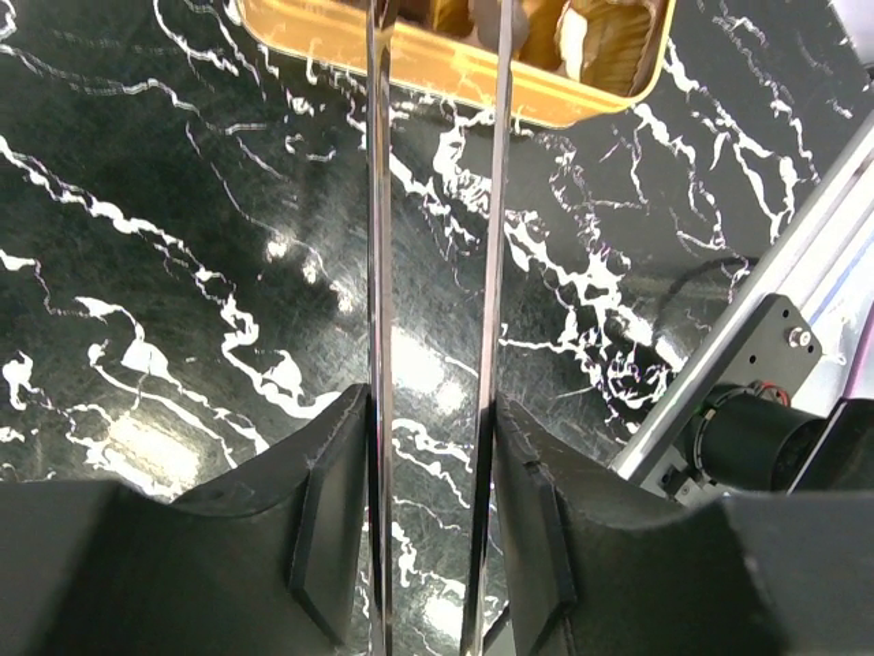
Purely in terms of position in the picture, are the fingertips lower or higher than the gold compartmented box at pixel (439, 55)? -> Lower.
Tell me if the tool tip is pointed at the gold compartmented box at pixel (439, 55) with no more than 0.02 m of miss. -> No.
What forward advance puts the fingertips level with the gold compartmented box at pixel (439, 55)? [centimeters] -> 14.2 cm.
